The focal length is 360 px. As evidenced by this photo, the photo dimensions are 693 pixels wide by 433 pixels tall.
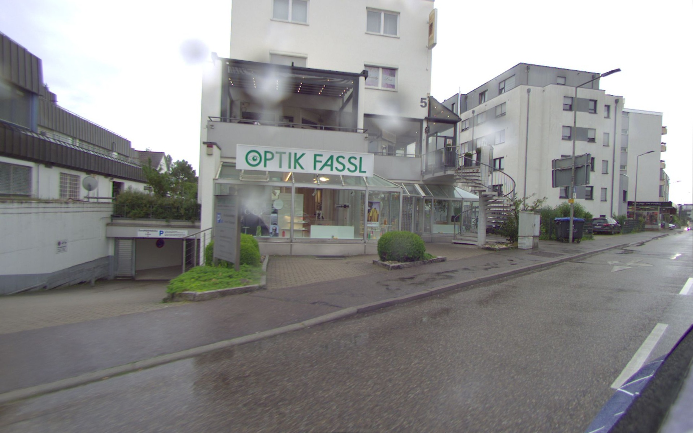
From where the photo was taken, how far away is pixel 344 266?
9.50m

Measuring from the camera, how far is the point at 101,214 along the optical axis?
60.1 feet

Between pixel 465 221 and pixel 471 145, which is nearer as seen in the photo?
pixel 465 221

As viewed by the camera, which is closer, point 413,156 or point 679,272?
point 679,272

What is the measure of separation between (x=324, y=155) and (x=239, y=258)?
21.0 ft

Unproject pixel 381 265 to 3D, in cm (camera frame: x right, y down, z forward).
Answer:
(107, 139, 965)

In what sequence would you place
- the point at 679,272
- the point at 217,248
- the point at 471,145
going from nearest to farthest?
1. the point at 217,248
2. the point at 679,272
3. the point at 471,145

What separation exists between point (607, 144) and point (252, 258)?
42807 mm

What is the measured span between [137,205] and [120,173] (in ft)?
44.5

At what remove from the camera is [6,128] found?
56.6 ft

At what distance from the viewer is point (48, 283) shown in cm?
1392

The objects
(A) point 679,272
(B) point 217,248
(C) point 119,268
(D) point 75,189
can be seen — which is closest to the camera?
(B) point 217,248

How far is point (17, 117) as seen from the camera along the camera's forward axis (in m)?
18.6

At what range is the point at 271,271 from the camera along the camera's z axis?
8282mm

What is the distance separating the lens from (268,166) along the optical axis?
1228 cm

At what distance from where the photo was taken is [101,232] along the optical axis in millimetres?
18348

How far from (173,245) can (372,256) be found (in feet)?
56.1

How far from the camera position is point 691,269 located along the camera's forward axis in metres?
10.4

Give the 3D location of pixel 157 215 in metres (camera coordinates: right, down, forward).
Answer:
(-10.29, 0.16, 20.01)

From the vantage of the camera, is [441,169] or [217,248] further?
[441,169]

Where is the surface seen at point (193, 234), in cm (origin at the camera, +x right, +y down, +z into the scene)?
(-360, 51, 871)

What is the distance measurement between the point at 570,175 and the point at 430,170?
7.82 metres

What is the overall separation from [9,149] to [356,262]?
1868 centimetres
